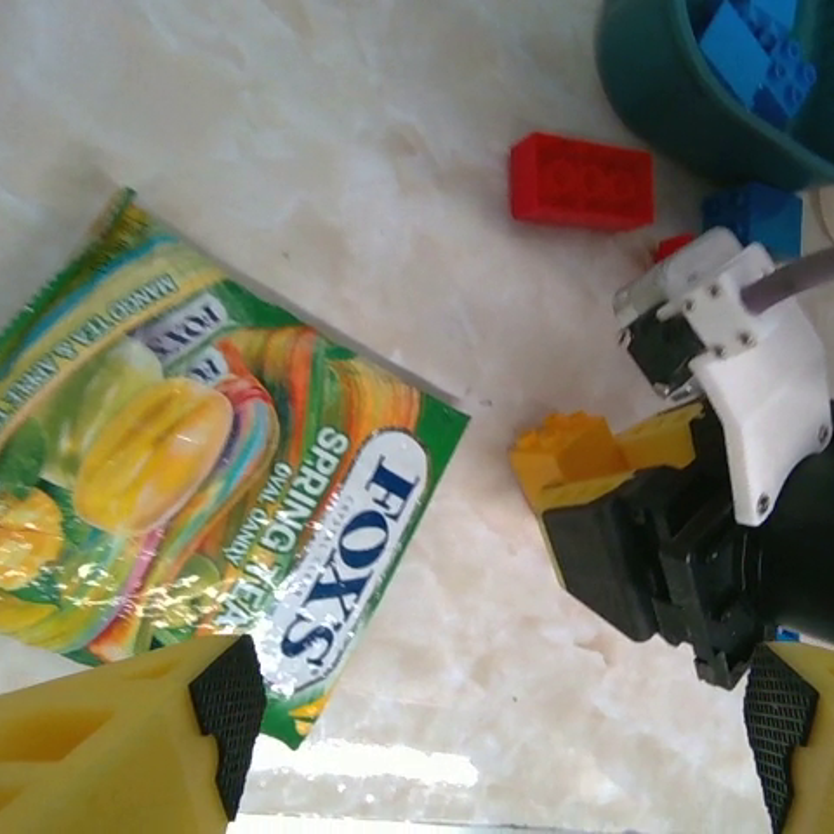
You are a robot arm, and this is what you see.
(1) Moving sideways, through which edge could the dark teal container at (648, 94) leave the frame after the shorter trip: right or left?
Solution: right
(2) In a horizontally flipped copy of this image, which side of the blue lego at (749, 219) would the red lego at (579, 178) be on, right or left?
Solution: right
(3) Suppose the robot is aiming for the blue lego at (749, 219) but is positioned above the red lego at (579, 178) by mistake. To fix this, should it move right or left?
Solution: right
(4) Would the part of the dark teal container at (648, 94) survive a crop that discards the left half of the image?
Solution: yes
